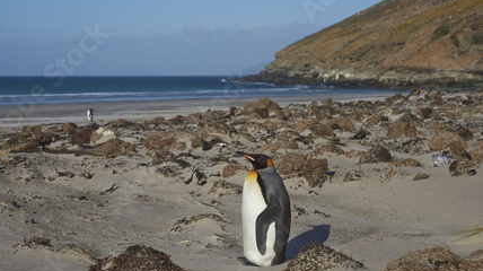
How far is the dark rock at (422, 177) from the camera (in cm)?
935.2
